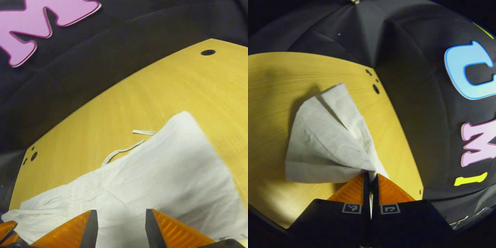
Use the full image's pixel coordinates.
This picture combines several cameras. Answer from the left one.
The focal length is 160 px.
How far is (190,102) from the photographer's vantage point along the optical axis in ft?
1.098

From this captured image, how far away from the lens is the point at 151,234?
0.091 meters

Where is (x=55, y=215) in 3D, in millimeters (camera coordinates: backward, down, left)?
(-273, 224, 152)

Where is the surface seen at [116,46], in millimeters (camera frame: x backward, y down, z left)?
(-483, -302, 21)

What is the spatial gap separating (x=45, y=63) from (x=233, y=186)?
1.892 ft

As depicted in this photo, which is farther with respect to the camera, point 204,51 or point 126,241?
point 204,51

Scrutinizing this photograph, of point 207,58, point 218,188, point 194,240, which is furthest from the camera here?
point 207,58

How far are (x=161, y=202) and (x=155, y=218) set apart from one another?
0.087 meters

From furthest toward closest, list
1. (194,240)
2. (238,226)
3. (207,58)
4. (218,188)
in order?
(207,58), (218,188), (238,226), (194,240)

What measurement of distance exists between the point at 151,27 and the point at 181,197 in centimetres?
56.4

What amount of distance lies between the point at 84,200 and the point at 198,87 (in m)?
0.389

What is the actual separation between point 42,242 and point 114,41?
56.5cm

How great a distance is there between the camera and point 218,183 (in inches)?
6.63

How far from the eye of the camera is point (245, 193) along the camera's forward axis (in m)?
0.144

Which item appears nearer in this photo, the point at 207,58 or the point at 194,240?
the point at 194,240

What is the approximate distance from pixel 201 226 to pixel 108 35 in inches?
22.61

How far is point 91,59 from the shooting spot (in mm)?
492

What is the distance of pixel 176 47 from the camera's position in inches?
21.70

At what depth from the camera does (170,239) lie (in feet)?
0.253

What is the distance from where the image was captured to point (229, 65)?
0.348 metres

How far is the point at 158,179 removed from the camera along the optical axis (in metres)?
0.223

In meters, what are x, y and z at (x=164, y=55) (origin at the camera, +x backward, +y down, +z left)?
(-0.566, -0.314, -0.160)

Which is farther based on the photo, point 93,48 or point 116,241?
point 93,48
